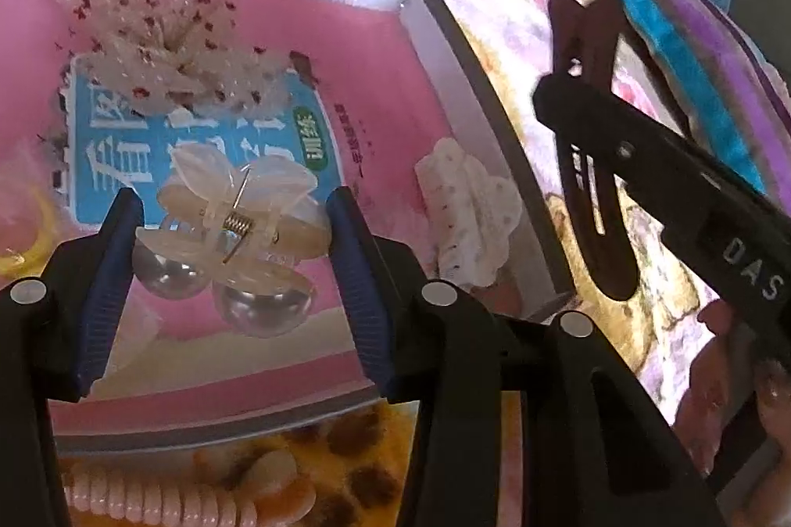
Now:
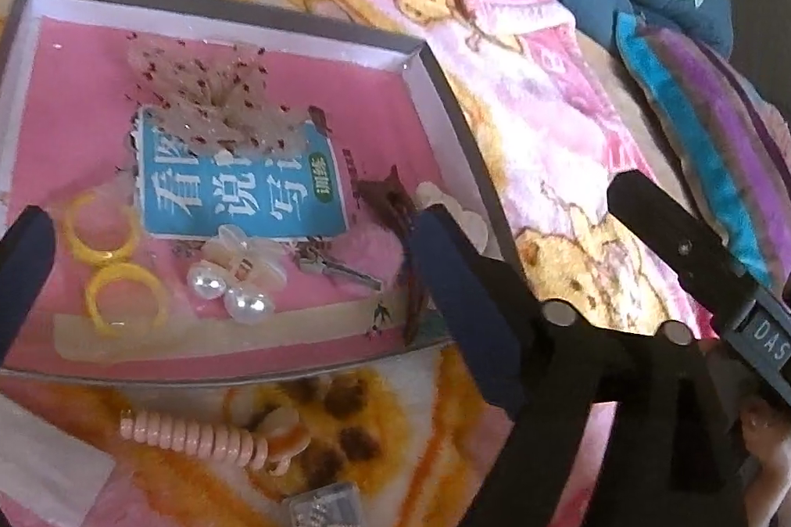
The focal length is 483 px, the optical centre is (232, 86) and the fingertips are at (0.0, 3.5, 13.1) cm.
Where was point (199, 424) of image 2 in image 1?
[161, 486]
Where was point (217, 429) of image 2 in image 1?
[186, 493]
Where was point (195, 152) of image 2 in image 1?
[143, 112]
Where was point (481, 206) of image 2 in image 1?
[507, 169]
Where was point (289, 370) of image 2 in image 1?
[278, 408]
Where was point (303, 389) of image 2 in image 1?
[300, 425]
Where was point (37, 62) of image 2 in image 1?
out of view
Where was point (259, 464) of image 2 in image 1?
out of view
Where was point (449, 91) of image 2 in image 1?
[458, 32]
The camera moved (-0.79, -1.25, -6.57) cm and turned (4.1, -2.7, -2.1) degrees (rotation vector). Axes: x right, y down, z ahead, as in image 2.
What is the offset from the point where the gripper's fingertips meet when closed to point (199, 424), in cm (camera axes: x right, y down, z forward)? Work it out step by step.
Match in image 1: (161, 486)
Lens distortion: too large to triangulate
Depth ≈ 16.7 cm
Right of the camera ≈ -1.4 cm
Down from the camera ≈ 14.3 cm
Offset = (right, down, depth) - fingertips = (-1.4, 14.3, 16.7) - (0.0, 3.5, 13.1) = (-1.4, 10.8, 3.6) cm
Between the fingers? no
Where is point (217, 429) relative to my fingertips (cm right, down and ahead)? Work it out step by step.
Match in image 1: (186, 493)
Lens distortion: too large to triangulate
Depth ≈ 16.7 cm
Right of the camera ≈ -0.6 cm
Down from the camera ≈ 14.6 cm
Offset = (right, down, depth) - fingertips = (-0.6, 14.6, 16.7) - (0.0, 3.5, 13.1) = (-0.6, 11.1, 3.6) cm
Between the fingers? no
